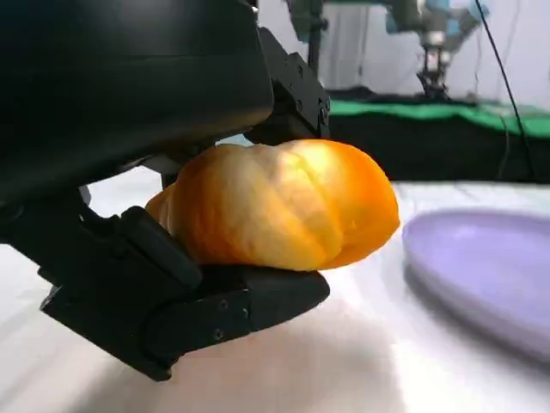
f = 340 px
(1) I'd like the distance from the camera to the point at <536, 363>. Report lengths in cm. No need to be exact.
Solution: ~17 cm
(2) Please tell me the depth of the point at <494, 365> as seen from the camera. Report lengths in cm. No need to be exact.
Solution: ~17 cm
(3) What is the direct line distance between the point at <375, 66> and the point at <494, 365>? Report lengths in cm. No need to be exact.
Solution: ~136 cm
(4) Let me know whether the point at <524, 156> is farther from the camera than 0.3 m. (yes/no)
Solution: Yes
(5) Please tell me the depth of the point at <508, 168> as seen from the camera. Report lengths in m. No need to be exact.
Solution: ~0.69 m
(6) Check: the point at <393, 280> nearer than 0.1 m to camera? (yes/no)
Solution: No
